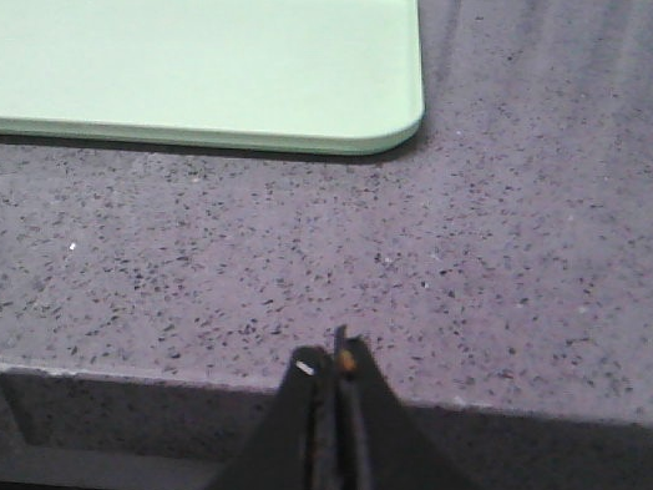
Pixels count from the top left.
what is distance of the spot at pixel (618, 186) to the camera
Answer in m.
0.262 m

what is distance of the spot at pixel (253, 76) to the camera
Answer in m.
0.344 m

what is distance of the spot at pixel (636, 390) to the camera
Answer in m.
0.176 m

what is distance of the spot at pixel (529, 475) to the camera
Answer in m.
0.182 m

